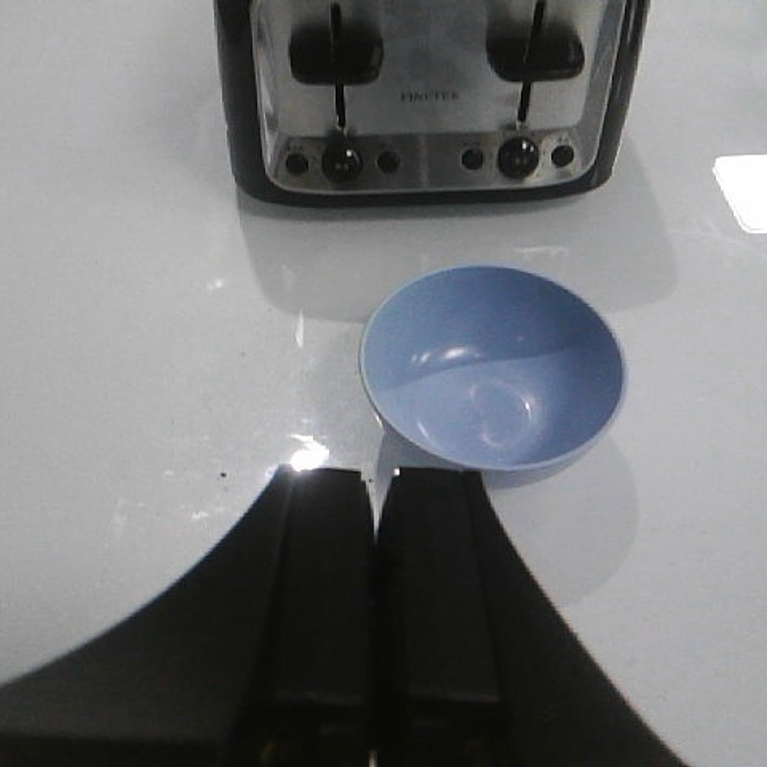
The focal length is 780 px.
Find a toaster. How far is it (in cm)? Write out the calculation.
Pixel: (358, 103)
Endpoints: (224, 103), (627, 103)
Apparent size = 627 − 224 = 403 px
Actual size ≈ 24.9 cm
Depth = focal length × actual size ÷ apparent size = 780 × 24.9 ÷ 403 = 48.2 cm
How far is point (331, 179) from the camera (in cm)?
51.1
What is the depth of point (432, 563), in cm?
9.3
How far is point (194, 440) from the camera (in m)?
0.428
